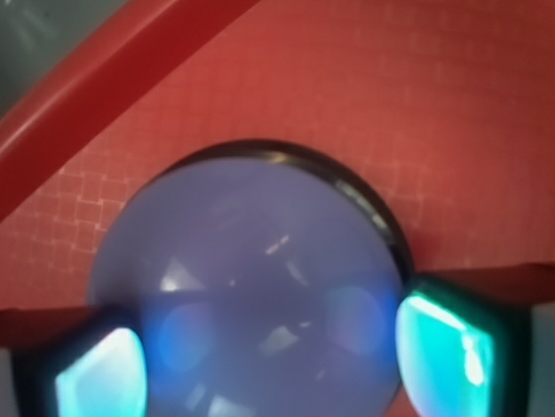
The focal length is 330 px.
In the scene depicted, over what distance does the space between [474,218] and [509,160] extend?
0.80 inches

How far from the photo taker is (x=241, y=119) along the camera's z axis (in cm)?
10.0

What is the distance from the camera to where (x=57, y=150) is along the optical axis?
0.102 m

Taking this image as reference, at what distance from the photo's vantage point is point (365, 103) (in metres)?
0.097

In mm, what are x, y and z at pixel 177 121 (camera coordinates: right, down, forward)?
(-32, -28, 103)

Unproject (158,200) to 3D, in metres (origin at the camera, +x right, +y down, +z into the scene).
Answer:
(-0.026, -0.002, 0.070)

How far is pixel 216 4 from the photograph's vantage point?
0.094m

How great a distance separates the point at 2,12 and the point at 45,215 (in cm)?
15.0

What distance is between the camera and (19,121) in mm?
90

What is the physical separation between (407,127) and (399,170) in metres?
0.013

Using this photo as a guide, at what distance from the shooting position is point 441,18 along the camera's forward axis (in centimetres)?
9.5

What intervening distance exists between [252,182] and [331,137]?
3.9 cm

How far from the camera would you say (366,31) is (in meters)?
0.097

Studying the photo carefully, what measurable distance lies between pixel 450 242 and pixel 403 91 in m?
0.046

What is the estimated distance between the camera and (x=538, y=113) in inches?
3.62

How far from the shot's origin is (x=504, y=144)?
93 millimetres

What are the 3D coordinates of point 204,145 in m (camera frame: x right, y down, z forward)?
(-0.023, -0.020, 0.102)

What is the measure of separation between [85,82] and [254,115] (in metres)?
0.050
